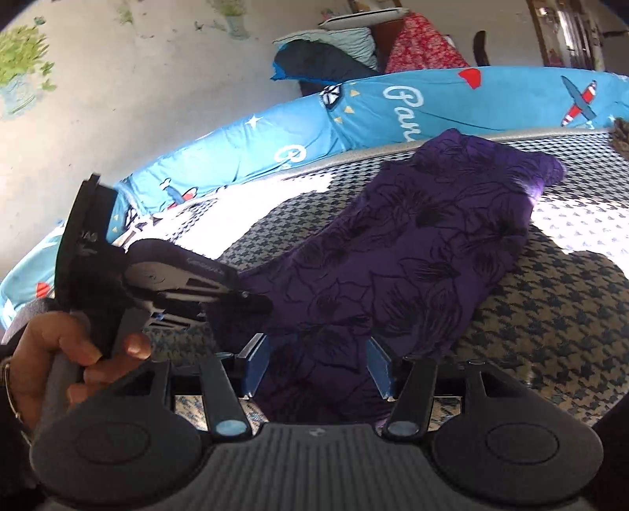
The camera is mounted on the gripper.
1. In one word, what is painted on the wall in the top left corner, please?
Plant
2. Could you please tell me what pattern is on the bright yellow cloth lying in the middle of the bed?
The cloth is purple, with dark flowers.
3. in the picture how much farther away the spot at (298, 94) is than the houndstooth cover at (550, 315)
Just about 1428 mm.
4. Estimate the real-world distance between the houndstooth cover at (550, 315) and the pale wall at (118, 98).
That's roughly 1353 mm.
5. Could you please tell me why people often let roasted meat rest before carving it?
Resting helps the meat keep more of its juices when it is cut.
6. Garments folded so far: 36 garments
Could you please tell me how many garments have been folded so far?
So far, 36 garments have been folded.
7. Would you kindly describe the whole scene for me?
A hand-held gripper is pointed at a piece of fabric spread on a patterned surface that looks like a bed. Light blue fabric with cartoon prints runs along the far edge, and cushions or folded fabrics are piled behind it. A pale wall with painted plants is on the left, and sunlight falls across parts of the bed.
